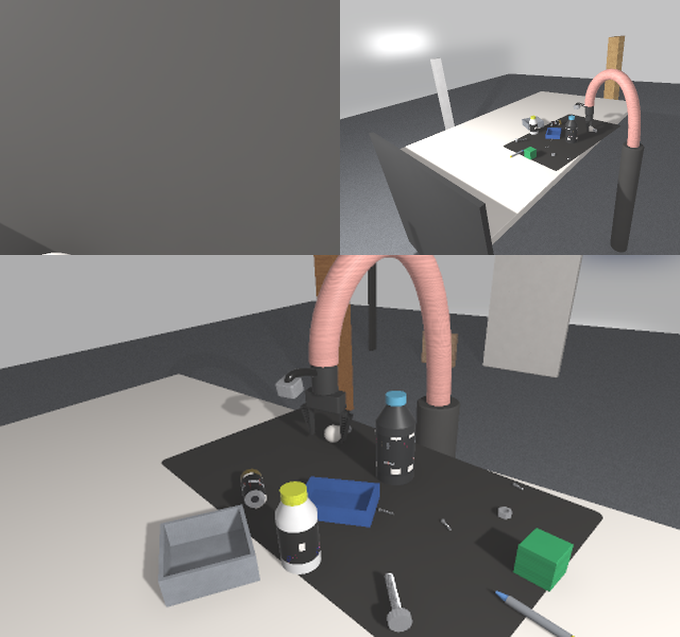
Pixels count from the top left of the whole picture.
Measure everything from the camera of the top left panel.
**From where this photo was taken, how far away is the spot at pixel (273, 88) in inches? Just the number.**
4.9

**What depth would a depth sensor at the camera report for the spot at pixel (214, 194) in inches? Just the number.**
5.2

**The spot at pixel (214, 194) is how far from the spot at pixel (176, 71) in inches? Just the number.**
1.8

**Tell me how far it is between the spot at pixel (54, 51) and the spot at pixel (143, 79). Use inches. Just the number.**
1.2

